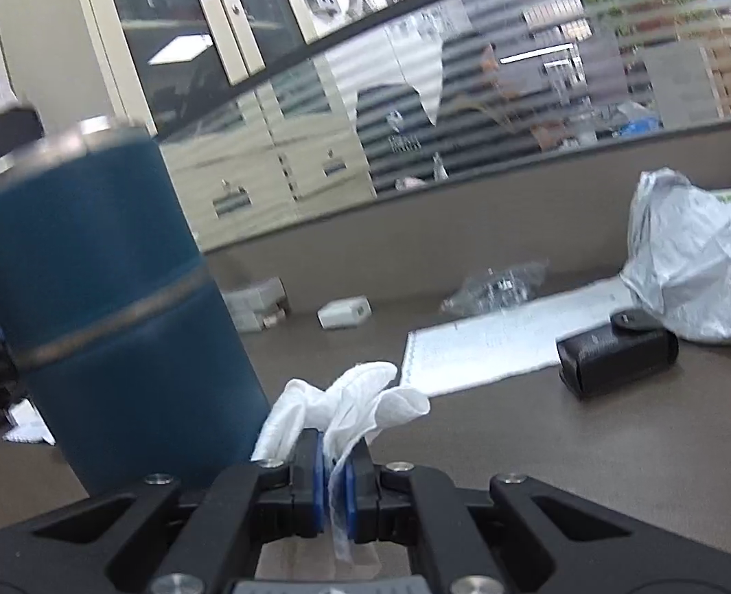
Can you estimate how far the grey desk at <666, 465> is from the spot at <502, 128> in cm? About 39.8 cm
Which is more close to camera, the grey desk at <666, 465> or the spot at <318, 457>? The spot at <318, 457>
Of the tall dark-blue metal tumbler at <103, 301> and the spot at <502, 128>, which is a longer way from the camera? The spot at <502, 128>
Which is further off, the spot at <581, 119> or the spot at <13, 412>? The spot at <13, 412>
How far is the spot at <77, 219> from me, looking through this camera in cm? About 9.9 cm
